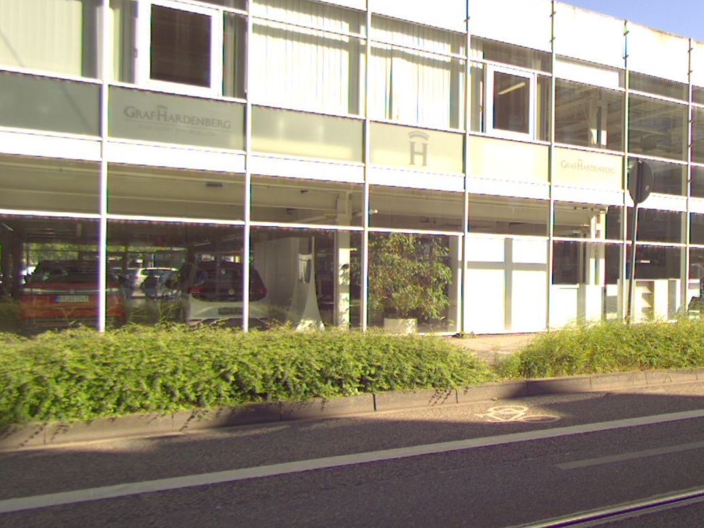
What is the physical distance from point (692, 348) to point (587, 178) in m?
6.11

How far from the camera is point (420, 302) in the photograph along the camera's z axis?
13.9m

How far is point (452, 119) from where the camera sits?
13598mm

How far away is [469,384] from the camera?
777cm

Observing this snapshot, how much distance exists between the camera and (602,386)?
7.80 m

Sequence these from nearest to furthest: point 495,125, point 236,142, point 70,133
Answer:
point 70,133
point 236,142
point 495,125

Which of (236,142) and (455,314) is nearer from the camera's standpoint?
(236,142)

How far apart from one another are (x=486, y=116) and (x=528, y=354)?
620cm

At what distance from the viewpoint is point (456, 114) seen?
13.6 meters

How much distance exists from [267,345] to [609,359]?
15.5 ft

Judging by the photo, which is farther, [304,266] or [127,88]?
[304,266]

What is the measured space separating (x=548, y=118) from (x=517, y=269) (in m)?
3.26

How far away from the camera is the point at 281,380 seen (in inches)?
287

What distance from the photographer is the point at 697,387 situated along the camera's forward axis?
759 cm

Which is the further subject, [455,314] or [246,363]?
[455,314]

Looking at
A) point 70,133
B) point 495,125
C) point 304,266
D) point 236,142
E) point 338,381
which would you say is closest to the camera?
point 338,381

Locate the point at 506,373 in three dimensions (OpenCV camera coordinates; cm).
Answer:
(187, 128, 795)

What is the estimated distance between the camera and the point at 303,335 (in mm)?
7564

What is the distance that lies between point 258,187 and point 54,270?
3752 mm

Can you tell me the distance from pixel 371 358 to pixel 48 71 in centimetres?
683

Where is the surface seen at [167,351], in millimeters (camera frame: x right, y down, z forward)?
(-1745, 817, 6865)

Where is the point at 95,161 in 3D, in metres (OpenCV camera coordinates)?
(-4.19, -1.63, 12.10)

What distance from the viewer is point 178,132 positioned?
11.6 meters
